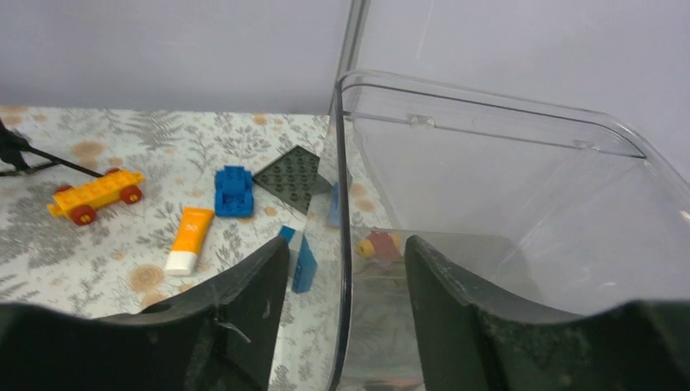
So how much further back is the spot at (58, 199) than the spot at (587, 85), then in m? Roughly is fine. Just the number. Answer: 0.16
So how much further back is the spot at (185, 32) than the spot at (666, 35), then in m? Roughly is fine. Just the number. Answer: 0.40
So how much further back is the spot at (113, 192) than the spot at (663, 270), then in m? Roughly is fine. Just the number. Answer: 0.24
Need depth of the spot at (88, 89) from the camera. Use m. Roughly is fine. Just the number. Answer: 0.66
